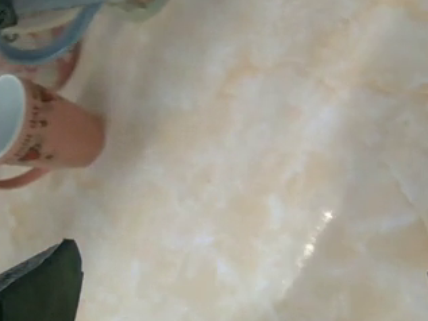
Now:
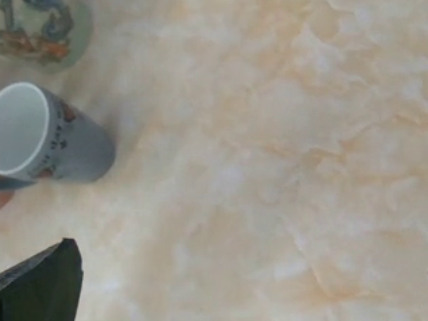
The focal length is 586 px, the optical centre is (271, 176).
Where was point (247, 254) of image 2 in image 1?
[348, 205]
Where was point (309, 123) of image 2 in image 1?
[419, 54]
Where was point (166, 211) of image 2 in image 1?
[258, 159]
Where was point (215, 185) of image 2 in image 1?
[311, 130]
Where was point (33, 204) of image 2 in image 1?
[123, 156]
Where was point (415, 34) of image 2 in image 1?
out of view
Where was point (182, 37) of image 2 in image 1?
out of view
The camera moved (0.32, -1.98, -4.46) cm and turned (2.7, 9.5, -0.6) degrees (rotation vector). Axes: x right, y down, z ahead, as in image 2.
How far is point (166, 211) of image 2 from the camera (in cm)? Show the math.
Match in image 1: (258, 159)
Lens distortion: small
Without the rotation = (258, 159) rotated by (-2.7, -9.5, 0.6) degrees = (160, 186)
Shift in y = 186 − 211 = -25 px
Pixels from centre = 186 − 176 = 10 px
Depth = (focal length × move down − pixels from centre × move ahead) ÷ shift = (586 × (-1.98) − 10 × (-4.46)) ÷ (-25) = (-1160.28 − (-44.6)) ÷ (-25) = -1115.68 ÷ (-25) = 44.6 cm
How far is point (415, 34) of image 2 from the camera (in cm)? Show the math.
Match in image 1: out of view, so can't triangulate
Estimated depth ≈ 40.3 cm
